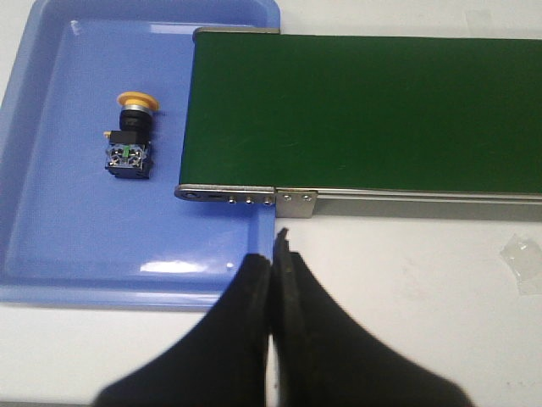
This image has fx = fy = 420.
how far left or right do the fingers have to go to be in line with the metal bracket located at [294, 203] -> 2.2cm to the right
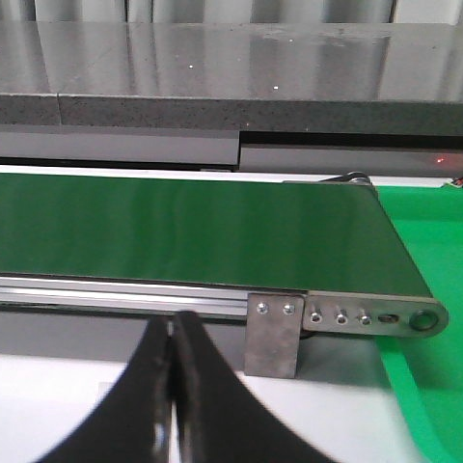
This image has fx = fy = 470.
how far left or right do the fingers have to go to be in line with the green tray located at [434, 371] -> 17.2cm to the right
